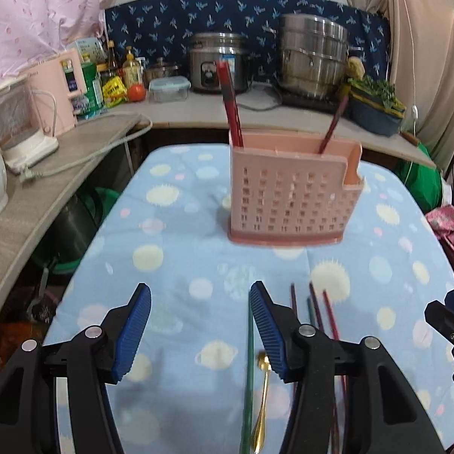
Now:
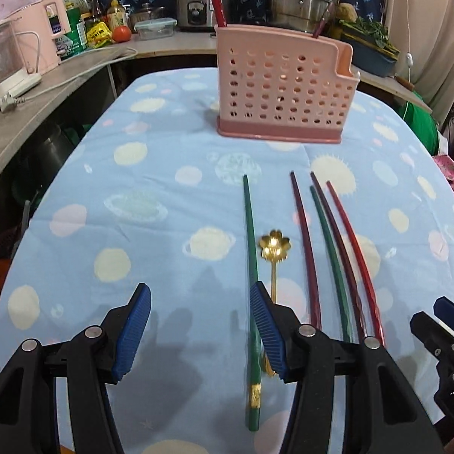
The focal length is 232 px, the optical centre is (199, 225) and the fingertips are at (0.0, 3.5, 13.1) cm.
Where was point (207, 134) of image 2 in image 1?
[218, 241]
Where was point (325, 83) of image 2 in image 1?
[331, 195]
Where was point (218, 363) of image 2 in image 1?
[218, 440]
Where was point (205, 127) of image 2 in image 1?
[216, 230]
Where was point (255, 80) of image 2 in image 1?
[265, 198]
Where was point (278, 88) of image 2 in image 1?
[287, 204]
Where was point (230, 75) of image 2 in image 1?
[243, 193]
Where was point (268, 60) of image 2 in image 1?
[279, 180]
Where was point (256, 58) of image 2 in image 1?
[267, 178]
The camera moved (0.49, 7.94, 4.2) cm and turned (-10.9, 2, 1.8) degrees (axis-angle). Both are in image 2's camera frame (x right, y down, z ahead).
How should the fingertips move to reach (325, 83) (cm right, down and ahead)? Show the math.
In image 1: (331, 195)
Lens distortion: too large to triangulate
Depth ≈ 21.0 cm
Right of the camera ≈ 15.1 cm
Down from the camera ≈ -17.2 cm
Offset = (right, down, depth) - fingertips = (15.1, -17.2, 21.0) - (0.0, 3.5, 13.1) = (15.1, -20.7, 7.9) cm
Would the fingertips close on that exact spot? no
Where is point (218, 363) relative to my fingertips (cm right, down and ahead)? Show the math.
In image 1: (218, 440)
Lens distortion: too large to triangulate
Depth ≈ 14.7 cm
Right of the camera ≈ 1.4 cm
Down from the camera ≈ 10.0 cm
Offset = (right, down, depth) - fingertips = (1.4, 10.0, 14.7) - (0.0, 3.5, 13.1) = (1.4, 6.5, 1.6) cm
Would the fingertips close on that exact spot? no
